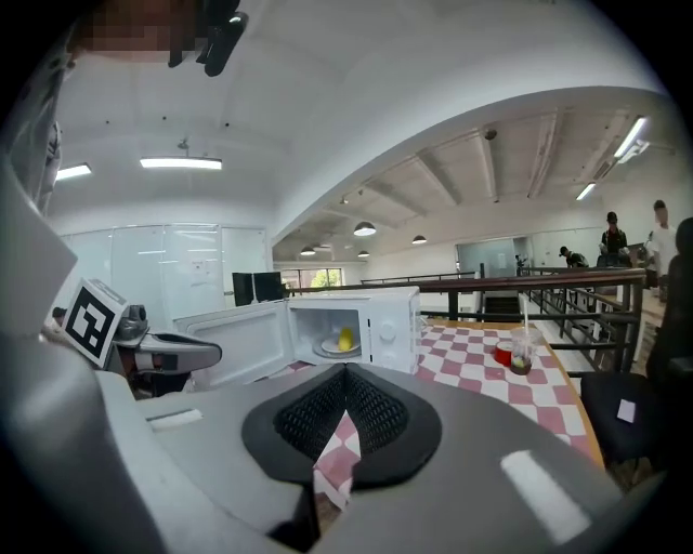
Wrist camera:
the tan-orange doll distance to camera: No tan-orange doll visible.
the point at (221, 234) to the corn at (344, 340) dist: 3.43 m.
